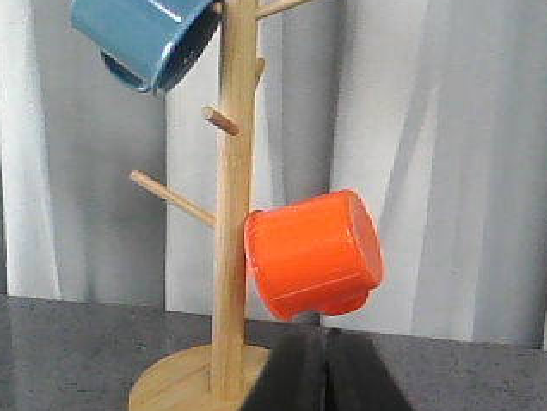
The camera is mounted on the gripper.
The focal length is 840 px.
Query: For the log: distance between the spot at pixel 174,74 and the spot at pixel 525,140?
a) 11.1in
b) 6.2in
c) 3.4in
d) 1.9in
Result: a
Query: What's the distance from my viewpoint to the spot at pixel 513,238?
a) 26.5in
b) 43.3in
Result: a
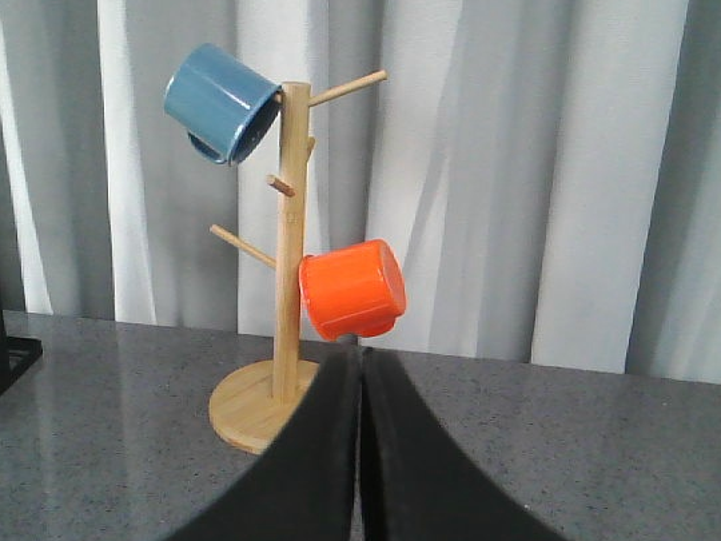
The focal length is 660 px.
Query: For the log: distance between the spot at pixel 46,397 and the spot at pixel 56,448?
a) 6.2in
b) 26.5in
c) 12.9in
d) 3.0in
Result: d
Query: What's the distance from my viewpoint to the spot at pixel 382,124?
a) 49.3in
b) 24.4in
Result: b
